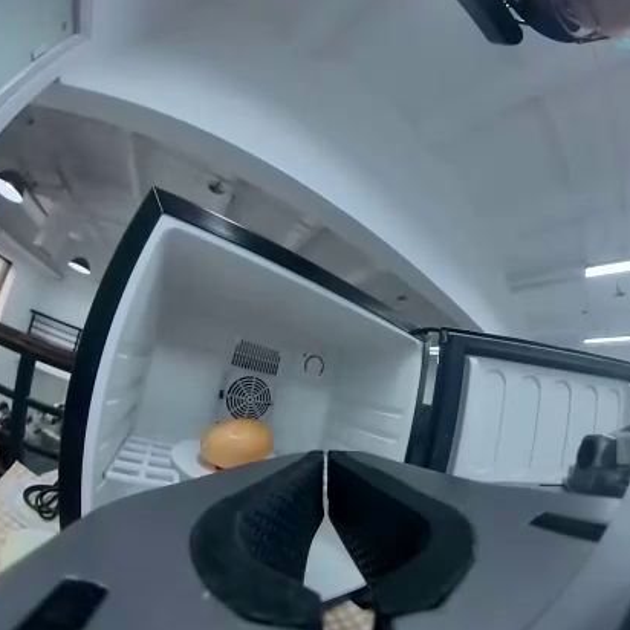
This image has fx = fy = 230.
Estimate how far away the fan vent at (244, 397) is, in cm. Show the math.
Real size ~ 8.3 cm
Endpoints: (225, 397), (271, 397)
Size in pixels = 271 - 225 = 46 px
Distance from the camera = focal length * real size / size in pixels = 230 * 8.3 / 46 = 41.5 cm
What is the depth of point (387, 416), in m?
0.36
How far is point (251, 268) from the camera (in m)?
0.22
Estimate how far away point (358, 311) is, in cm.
28.0
